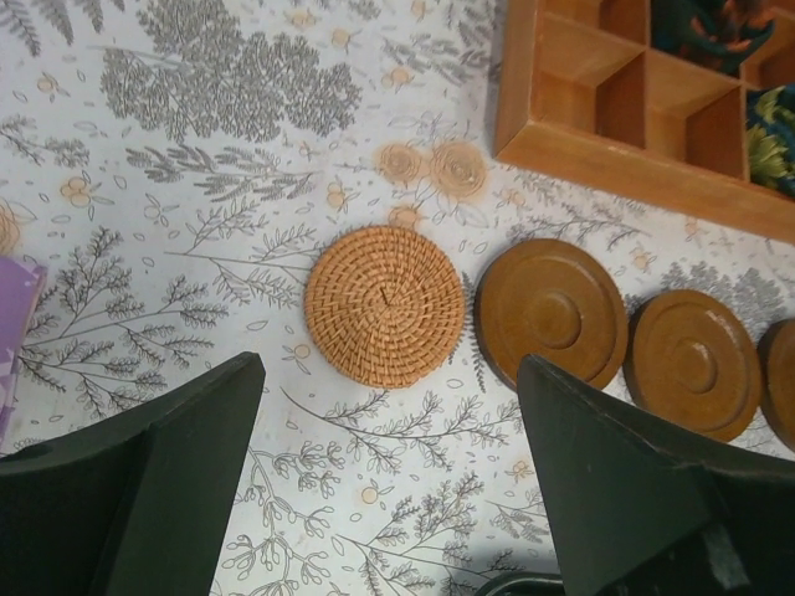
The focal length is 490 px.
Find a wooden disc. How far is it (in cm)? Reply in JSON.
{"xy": [548, 301], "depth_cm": 32.1}
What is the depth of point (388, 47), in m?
0.34
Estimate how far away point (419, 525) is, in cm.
27.4
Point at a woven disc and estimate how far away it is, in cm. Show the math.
Location: (385, 294)
Endpoints: (341, 240), (429, 371)
Span in pixels = sqrt((429 - 341)^2 + (371 - 240)^2) = 158 px
True span ≈ 9.4 cm
Depth = focal length * true span / span in pixels = 490 * 9.4 / 158 = 29.2 cm
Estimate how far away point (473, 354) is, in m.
0.30
